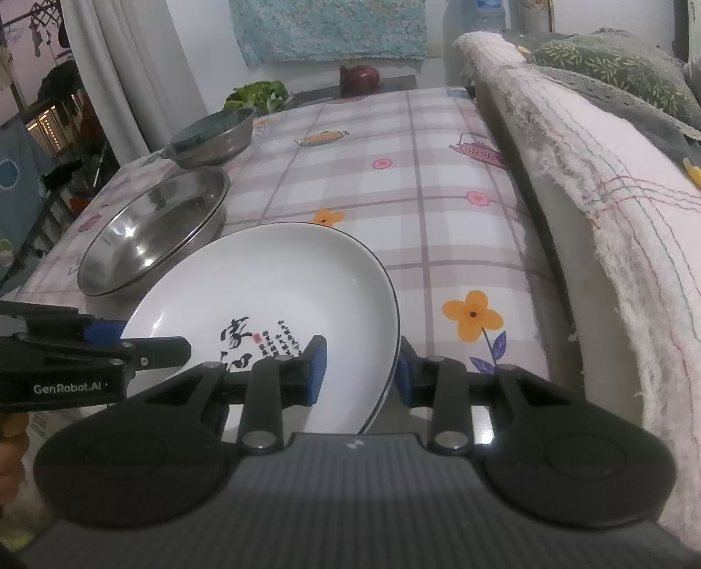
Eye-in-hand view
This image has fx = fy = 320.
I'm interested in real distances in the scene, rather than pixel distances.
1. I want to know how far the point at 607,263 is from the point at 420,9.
Around 2.075m.
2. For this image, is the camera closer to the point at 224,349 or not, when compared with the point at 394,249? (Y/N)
Y.
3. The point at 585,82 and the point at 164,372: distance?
Roughly 0.524m.
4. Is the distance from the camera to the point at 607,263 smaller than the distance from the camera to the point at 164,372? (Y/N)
Y.
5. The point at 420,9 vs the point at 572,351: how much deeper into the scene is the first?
Roughly 1.338m.
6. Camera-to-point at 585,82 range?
0.291m or so.
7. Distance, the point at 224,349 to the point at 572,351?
About 0.203m apart.
